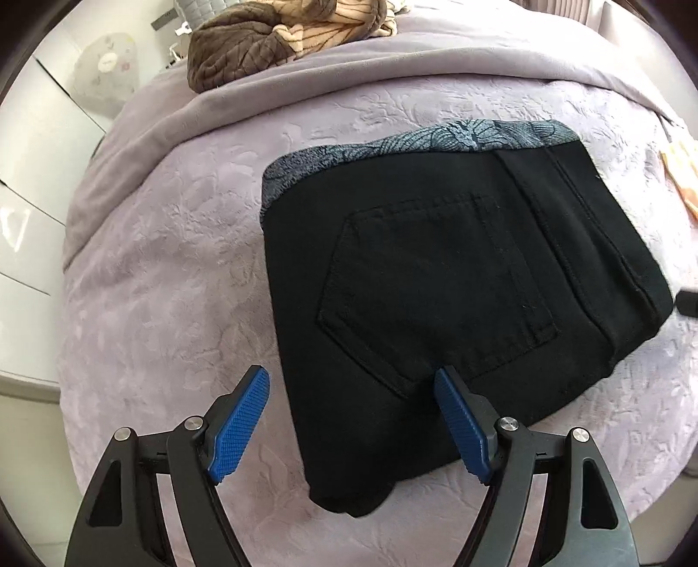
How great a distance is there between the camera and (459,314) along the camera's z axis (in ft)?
0.407

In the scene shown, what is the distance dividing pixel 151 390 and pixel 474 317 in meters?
0.295

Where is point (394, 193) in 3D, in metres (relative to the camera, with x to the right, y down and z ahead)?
(0.024, -0.057, 0.139)

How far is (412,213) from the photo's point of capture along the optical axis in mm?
137

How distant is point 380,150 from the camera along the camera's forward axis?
144mm

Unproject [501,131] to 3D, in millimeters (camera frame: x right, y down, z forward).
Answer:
(114, -126, 153)

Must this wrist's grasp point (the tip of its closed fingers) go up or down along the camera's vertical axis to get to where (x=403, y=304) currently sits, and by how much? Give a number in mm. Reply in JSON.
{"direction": "up", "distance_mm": 31}

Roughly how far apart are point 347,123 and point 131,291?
1.050 feet

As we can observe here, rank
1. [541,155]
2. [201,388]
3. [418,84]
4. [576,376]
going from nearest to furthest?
[576,376]
[541,155]
[201,388]
[418,84]

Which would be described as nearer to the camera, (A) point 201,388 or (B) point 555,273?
(B) point 555,273

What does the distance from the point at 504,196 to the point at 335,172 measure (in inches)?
4.19

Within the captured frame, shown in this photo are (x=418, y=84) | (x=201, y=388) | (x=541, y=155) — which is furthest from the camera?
(x=418, y=84)

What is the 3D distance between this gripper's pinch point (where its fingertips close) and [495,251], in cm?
10.0

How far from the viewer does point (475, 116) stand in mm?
216

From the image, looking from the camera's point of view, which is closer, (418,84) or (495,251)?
(495,251)

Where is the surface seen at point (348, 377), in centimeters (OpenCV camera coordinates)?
(-0.1, 3.5, 11.7)

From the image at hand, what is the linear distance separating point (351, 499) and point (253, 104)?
0.404 meters

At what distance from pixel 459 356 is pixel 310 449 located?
0.278 ft

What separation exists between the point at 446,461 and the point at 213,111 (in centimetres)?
42.4

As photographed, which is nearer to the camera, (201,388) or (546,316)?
(546,316)

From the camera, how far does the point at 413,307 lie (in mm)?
124

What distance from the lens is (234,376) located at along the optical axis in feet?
0.656

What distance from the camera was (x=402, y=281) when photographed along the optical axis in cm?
12.7

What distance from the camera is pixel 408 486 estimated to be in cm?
14.5

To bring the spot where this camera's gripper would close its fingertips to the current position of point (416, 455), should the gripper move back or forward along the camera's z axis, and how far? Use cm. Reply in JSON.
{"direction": "back", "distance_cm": 2.2}

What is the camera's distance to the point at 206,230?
232mm

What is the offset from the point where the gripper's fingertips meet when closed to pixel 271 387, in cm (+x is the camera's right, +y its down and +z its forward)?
(-6.1, 3.4, 6.2)
